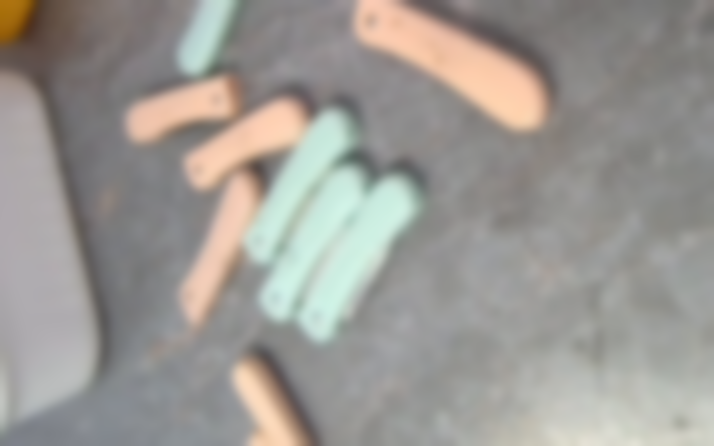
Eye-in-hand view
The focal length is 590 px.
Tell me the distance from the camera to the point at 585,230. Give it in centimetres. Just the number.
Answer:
20.6
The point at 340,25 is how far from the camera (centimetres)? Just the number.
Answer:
27.1
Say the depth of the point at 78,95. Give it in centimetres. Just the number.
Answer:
43.8
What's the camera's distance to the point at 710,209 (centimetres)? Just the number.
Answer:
17.6
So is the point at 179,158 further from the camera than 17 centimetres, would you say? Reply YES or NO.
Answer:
YES.
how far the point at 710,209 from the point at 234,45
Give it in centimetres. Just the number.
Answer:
24.7
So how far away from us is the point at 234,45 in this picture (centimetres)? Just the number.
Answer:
32.5
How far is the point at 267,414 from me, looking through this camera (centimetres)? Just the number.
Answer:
32.9
